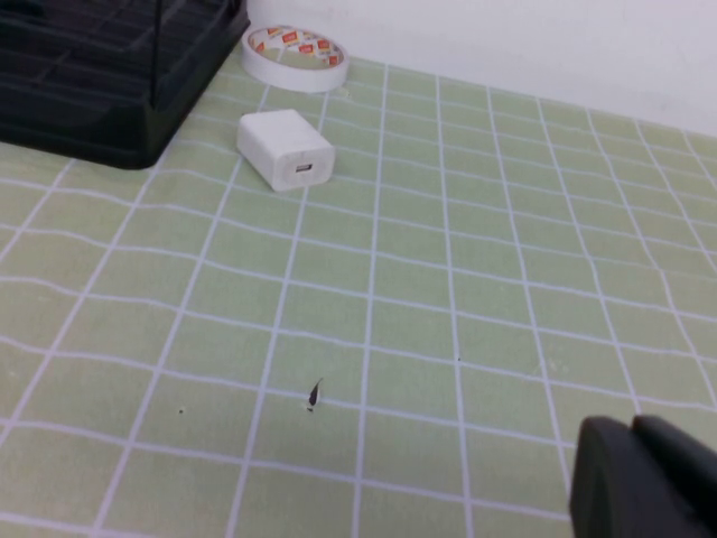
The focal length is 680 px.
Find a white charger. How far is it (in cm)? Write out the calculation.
Location: (277, 140)
Edges: (249, 114), (318, 183)
Size in pixels = √((318 − 249)² + (183 − 114)²) = 98 px
Physical size ≈ 6.7 cm
Distance = focal length × physical size ÷ size in pixels = 680 × 6.7 ÷ 98 = 46.5 cm
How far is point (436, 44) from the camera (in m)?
0.66
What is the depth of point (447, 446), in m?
0.32
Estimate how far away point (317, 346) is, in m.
0.35
